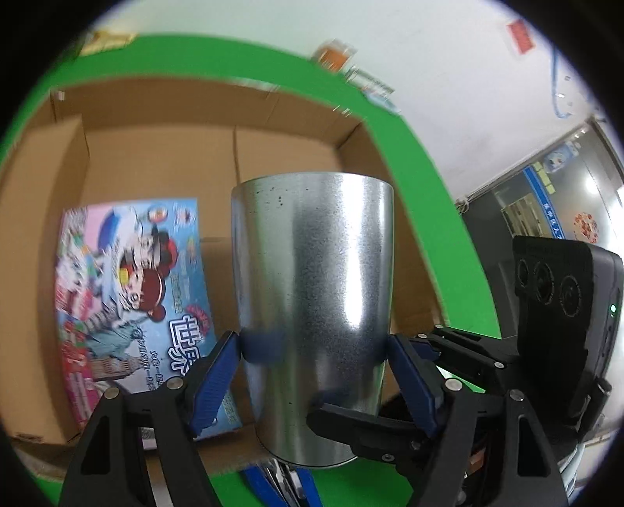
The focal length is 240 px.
farther from camera (the surface at (426, 92) vs the open cardboard box at (156, 156)): the surface at (426, 92)
nearest to cam (the shiny metal cup at (312, 296)|the colourful printed booklet at (128, 304)): the shiny metal cup
depth to the surface at (339, 100): 48.0 cm
the green table at (436, 218) camera distance: 46.6 cm
